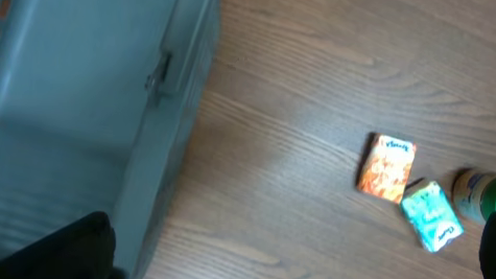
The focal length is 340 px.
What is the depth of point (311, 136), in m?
0.436
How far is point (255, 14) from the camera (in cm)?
43.8
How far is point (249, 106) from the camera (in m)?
0.433
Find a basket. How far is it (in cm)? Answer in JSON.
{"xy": [84, 6], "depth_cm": 39.7}
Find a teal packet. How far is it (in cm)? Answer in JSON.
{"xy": [424, 204], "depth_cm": 41.2}
